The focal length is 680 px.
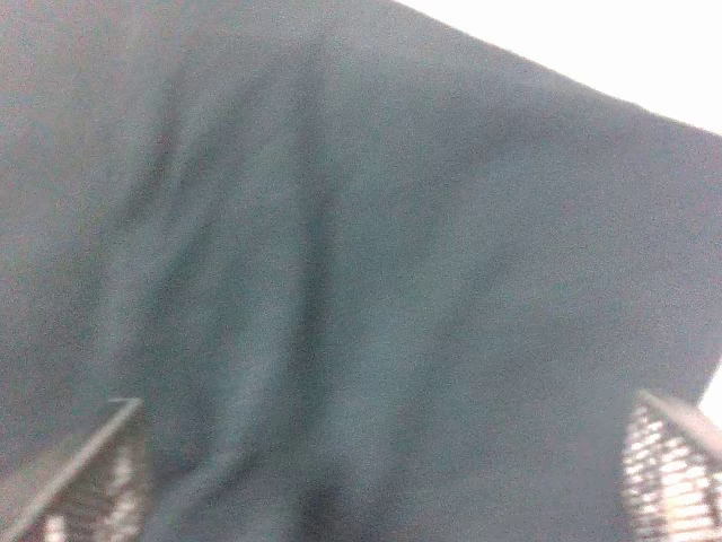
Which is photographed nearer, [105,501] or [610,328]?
[105,501]

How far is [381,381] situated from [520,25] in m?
0.11

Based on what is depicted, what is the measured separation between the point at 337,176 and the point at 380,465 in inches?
3.40

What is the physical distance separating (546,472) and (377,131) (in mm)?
113

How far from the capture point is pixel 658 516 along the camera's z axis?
11.6cm

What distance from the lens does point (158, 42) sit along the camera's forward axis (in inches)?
7.97

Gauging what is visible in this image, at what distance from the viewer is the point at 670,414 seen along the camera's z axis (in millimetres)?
110

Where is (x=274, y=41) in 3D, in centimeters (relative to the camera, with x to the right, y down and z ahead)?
(-2.5, -6.9, 20.3)

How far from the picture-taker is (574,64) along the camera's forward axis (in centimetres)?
20.3

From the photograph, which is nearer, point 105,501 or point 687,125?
point 105,501

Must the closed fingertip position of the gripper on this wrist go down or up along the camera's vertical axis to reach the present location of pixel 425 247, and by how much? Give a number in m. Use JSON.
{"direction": "up", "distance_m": 0.039}

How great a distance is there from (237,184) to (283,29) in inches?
1.88

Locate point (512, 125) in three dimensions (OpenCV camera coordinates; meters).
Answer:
(0.046, -0.044, 0.203)

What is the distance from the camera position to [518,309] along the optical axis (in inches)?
7.97

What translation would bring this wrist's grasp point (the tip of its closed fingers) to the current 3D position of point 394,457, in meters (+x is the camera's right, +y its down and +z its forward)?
(0.006, 0.023, 0.081)

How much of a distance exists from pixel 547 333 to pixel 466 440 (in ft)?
0.13

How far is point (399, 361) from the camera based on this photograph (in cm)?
20.2

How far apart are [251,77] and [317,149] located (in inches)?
1.14

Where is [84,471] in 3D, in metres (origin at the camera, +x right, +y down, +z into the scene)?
(-0.041, 0.029, 0.101)

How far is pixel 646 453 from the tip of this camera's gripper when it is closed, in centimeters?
4.6

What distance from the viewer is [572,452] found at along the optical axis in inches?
7.96

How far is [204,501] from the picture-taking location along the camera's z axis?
198mm

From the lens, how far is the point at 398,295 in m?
0.20

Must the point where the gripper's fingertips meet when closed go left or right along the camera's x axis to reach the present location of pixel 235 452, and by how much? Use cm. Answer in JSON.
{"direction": "left", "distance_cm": 4.0}
